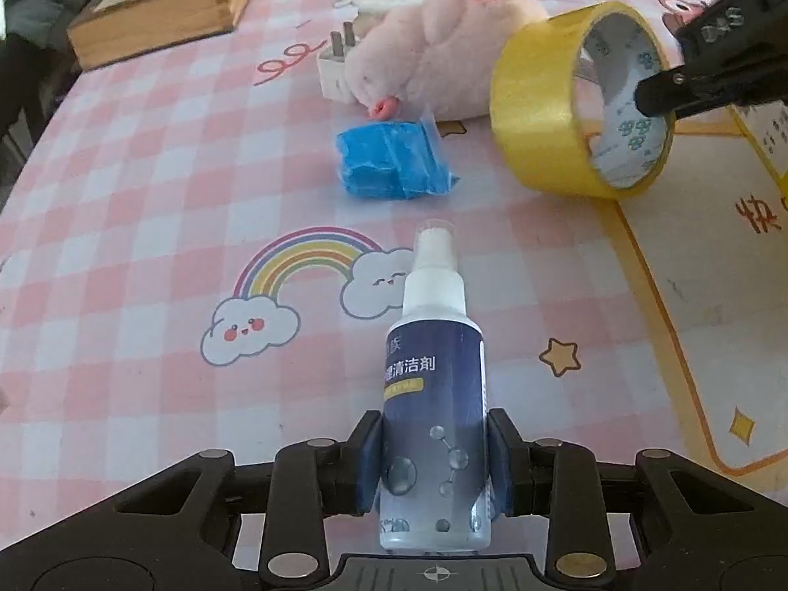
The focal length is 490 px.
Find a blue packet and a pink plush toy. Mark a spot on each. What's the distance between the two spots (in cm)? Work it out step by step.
Blue packet: at (388, 158), depth ≈ 21.3 cm
Pink plush toy: at (431, 54), depth ≈ 21.0 cm
Difference in the image plane ≈ 5.5 cm
Depth difference = 21.3 - 21.0 = 0.3 cm
Total distance = √(difference in the image plane² + depth difference²) = √(5.5² + 0.3²) = 5.5 cm
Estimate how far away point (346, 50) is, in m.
0.247
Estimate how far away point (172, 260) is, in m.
0.209
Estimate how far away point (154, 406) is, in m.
0.173
